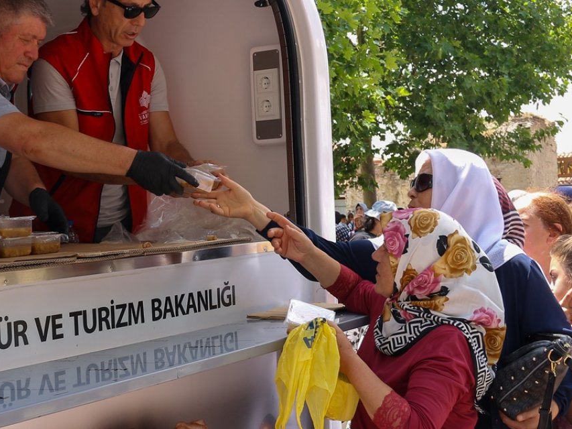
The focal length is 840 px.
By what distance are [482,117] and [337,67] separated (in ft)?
26.1

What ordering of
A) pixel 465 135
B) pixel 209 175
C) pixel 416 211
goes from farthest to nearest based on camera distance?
pixel 465 135
pixel 209 175
pixel 416 211

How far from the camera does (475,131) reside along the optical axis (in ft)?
54.0

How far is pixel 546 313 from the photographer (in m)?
2.86

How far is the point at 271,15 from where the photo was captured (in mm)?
3675

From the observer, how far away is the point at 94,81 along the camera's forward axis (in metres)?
3.62

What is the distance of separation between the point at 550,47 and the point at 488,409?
52.9 feet

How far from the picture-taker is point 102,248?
9.50ft

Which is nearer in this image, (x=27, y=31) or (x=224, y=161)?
(x=27, y=31)

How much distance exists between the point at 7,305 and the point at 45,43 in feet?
6.90

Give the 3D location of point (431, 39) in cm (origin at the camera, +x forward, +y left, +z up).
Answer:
(1624, -282, 340)

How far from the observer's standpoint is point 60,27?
13.8 feet

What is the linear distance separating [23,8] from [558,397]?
8.01ft

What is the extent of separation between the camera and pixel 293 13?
11.4 feet

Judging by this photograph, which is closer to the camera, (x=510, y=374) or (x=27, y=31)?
(x=510, y=374)

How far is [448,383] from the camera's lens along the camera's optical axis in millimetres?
2453

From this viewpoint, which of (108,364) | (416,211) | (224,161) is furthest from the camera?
(224,161)

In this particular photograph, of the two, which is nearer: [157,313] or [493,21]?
[157,313]

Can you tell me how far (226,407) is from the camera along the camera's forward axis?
2964 millimetres

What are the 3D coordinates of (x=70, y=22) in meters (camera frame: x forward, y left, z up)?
(4.19, 1.09, 0.97)

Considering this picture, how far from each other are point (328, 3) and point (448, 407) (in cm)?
689

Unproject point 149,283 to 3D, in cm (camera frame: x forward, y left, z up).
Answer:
(267, 44, -22)

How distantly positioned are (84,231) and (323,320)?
163 centimetres
